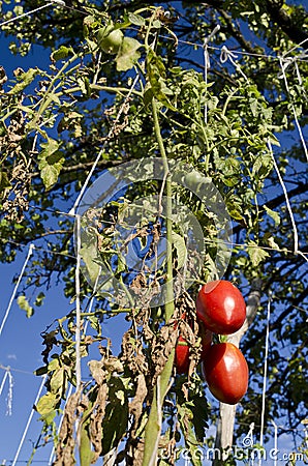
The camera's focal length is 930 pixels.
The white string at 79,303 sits 1011 mm from the camera.
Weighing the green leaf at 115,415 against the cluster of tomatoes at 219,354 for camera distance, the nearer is the green leaf.
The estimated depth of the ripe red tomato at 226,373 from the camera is 1122 mm.
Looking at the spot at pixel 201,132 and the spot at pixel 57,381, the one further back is the spot at pixel 201,132.
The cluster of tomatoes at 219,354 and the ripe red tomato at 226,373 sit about 24 mm from each other.
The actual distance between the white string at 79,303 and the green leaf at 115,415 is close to 126 mm.
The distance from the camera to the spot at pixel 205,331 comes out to 1114 mm.
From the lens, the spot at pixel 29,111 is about 1044 mm away.
